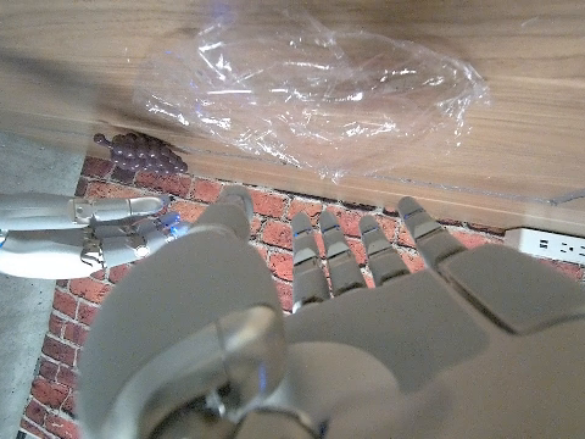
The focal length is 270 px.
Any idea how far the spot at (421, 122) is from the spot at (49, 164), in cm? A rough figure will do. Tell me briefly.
distance from the spot at (421, 122) to the spot at (49, 164) is roughly 112cm

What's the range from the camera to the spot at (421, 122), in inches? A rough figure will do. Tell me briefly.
In camera coordinates, the spot at (421, 122) has a depth of 8in.

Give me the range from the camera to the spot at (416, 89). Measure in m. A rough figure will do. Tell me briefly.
The distance from the camera to the spot at (416, 89) is 0.18m.

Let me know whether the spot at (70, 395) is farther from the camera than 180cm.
No

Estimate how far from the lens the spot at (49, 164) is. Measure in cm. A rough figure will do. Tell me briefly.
In camera coordinates, the spot at (49, 164) has a depth of 92cm.

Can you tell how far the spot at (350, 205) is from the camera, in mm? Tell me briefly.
The z-distance from the camera to the spot at (350, 205) is 672mm.

